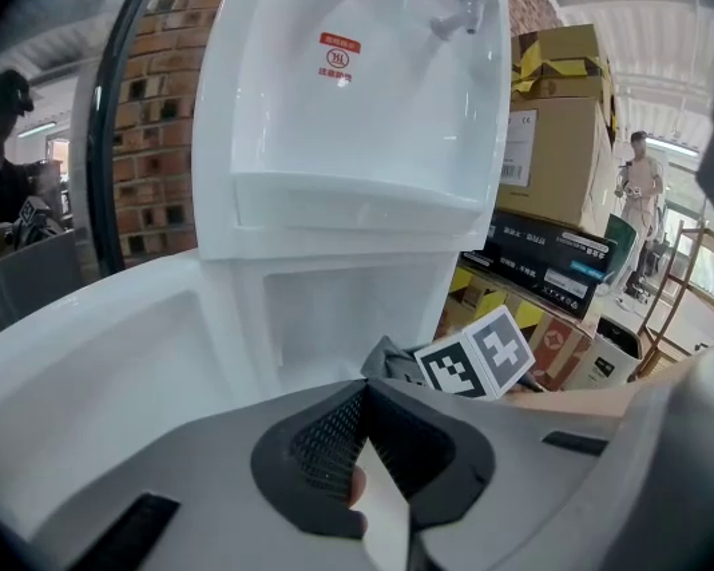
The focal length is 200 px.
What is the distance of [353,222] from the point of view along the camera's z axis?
5.28 inches

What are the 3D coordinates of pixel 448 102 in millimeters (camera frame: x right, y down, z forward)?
(99, -203, 160)

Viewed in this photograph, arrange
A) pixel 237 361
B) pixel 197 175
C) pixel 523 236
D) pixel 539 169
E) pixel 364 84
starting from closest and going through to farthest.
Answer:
pixel 197 175 < pixel 364 84 < pixel 237 361 < pixel 539 169 < pixel 523 236

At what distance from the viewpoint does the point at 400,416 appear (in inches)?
3.06

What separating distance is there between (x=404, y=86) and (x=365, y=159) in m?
0.087

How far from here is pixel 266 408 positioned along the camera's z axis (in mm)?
74

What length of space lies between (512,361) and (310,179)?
20.7 cm

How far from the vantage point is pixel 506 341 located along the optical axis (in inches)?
5.76

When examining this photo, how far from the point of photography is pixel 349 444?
0.088 metres

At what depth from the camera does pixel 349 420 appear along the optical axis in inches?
3.41

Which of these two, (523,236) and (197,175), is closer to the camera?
(197,175)

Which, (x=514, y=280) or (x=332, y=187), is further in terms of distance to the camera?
(x=514, y=280)

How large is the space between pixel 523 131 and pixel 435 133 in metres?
0.263

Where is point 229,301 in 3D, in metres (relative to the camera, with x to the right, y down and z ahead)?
(-0.105, 0.014, 0.152)

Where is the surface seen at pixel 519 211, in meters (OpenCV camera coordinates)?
(0.312, -0.139, 0.305)

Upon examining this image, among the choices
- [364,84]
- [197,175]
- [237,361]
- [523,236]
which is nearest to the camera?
[197,175]

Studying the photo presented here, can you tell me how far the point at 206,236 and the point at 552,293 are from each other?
0.548 m

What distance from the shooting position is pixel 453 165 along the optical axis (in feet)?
0.653

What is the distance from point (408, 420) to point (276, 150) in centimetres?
18.6

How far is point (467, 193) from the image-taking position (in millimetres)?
203

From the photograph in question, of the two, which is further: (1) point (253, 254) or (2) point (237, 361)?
(2) point (237, 361)

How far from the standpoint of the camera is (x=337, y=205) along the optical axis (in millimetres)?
119
